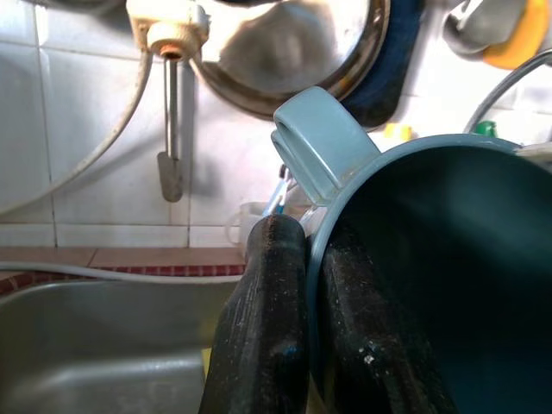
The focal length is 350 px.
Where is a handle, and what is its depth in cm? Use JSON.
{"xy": [321, 142], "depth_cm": 8.5}
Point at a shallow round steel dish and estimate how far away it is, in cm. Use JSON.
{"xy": [272, 49], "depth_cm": 42.1}
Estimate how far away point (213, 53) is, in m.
0.422
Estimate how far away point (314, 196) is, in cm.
9.1
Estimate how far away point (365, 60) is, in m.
0.452
